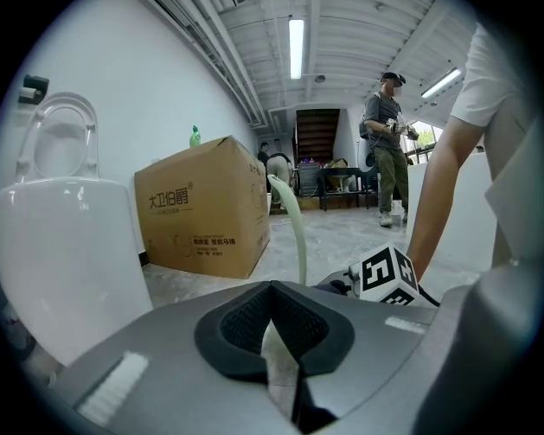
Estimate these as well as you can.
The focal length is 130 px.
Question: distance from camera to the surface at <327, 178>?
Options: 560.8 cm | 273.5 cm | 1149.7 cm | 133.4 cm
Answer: 273.5 cm

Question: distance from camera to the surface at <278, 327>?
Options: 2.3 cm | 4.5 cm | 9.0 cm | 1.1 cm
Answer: 9.0 cm

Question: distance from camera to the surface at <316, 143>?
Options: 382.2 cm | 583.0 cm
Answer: 382.2 cm

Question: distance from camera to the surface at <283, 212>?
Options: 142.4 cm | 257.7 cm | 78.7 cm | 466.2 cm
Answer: 257.7 cm

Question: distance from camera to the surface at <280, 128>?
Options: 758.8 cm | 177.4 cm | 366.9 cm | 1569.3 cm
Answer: 366.9 cm

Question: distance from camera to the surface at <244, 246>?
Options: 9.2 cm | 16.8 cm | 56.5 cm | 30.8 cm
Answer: 56.5 cm

